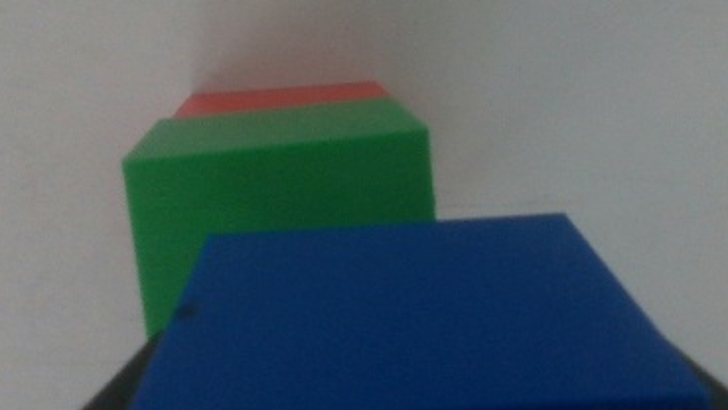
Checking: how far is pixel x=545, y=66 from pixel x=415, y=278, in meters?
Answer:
0.127 meters.
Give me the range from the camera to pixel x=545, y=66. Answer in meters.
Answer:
0.236 meters.
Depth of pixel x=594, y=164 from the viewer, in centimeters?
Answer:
24.3 centimeters.
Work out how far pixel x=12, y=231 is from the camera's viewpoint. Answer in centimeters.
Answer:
23.1 centimeters.
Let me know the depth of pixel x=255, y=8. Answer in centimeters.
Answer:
22.6 centimeters.
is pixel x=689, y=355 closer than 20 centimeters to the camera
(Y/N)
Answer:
N.
